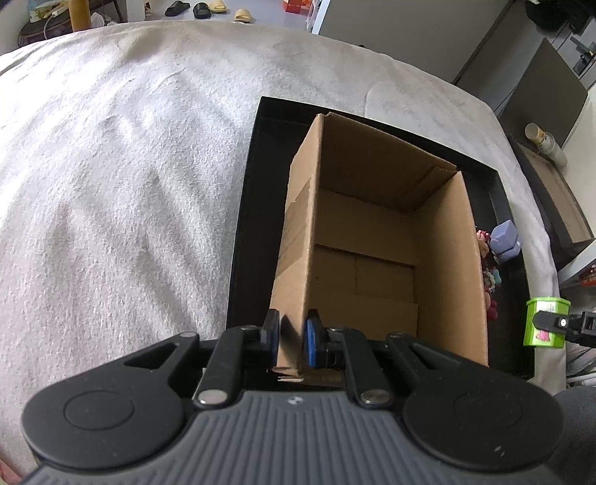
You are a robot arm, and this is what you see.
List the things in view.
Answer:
Gripper, cardboard box, black tray, white cloth, green container, small toys, slippers
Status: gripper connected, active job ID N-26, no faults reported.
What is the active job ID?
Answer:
N-26
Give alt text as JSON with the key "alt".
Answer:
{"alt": "A black two-fingered gripper at the edge of an open cardboard box on a black tray over a white cloth"}
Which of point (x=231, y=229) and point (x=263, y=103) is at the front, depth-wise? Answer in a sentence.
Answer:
It looks like point (x=231, y=229) is nearer.
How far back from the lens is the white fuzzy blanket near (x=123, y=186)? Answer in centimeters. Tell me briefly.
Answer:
Somewhere near 26.3 cm.
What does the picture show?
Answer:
A robot gripper grasps the side of an open, empty cardboard box on a black tray, which rests on a white cloth.
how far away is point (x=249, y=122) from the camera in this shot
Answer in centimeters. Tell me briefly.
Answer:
Approximately 34.2 cm.
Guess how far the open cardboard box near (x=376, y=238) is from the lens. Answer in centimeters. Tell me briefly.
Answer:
Around 26.8 cm.
